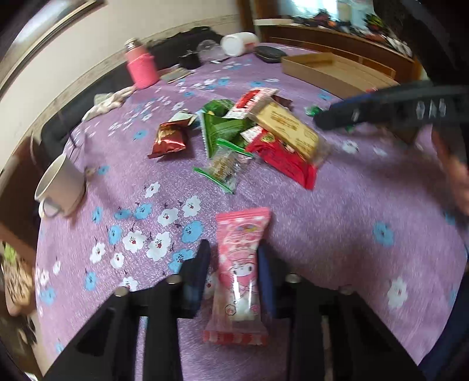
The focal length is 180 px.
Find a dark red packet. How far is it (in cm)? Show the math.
Position in the image: (274, 152)
Opposite edges: (278, 170), (290, 150)
Size in pixels = √((290 − 278)² + (170 − 150)²) = 23 px
Actual size ≈ 2.1 cm
Depth = focal length × actual size ÷ size in pixels = 180 × 2.1 ÷ 23 = 16.4 cm
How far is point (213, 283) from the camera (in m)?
0.117
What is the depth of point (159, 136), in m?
0.192
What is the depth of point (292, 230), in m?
0.132
